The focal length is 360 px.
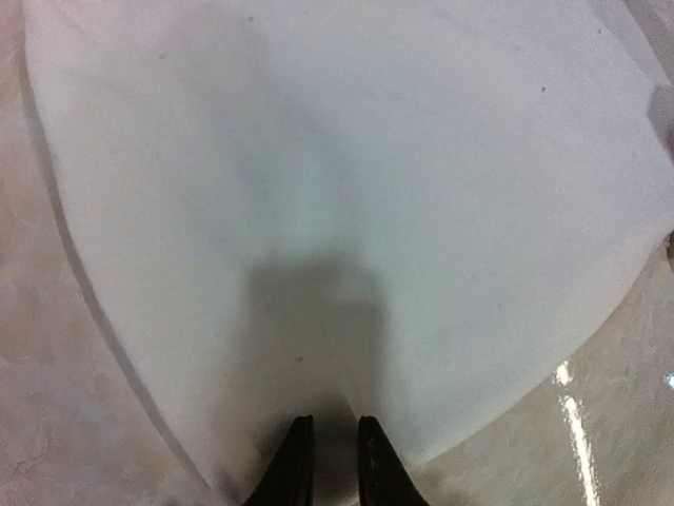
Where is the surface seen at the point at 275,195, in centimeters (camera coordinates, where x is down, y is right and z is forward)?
(-1.4, -1.6, 9.5)

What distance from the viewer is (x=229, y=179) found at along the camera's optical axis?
0.09 metres

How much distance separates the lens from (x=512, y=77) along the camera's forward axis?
11.6 cm

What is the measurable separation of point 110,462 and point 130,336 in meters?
0.05

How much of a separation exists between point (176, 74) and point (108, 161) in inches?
1.32

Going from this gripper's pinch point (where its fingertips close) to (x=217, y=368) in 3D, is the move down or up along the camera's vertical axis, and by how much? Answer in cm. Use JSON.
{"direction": "up", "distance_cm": 2.0}

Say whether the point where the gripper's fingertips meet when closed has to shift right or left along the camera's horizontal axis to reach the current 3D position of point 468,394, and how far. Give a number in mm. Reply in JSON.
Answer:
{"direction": "right", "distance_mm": 41}

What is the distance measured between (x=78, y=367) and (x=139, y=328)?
34 millimetres

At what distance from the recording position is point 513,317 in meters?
0.10

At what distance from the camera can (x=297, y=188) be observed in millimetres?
96

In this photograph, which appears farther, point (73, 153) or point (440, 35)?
point (440, 35)

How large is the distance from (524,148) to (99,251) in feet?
0.47

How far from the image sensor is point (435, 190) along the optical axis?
0.339 feet

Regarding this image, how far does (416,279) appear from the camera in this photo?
0.326 feet

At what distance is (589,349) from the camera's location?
0.12 m

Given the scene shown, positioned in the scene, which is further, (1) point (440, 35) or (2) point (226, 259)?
(1) point (440, 35)

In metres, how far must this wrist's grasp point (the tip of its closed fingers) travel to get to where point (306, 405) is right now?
0.01

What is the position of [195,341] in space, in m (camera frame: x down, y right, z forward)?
(0.025, -0.037, 0.089)

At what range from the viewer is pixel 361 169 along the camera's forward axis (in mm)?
100

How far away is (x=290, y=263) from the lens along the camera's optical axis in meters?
0.09

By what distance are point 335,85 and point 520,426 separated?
135 mm

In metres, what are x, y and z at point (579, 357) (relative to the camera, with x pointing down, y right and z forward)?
(0.044, 0.097, 0.114)

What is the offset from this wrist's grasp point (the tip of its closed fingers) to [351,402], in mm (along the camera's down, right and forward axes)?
(-9, 4, 2)

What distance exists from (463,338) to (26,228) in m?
0.15
